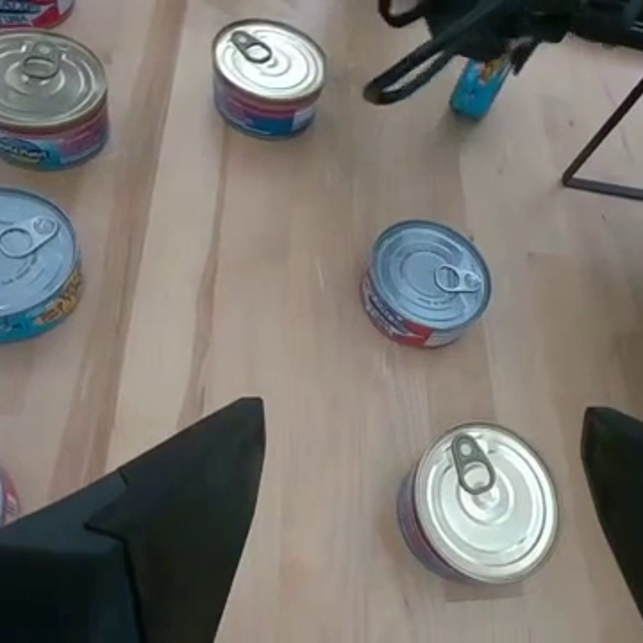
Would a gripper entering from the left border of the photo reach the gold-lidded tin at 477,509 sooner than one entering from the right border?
No
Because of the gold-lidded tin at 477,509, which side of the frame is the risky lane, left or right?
Right
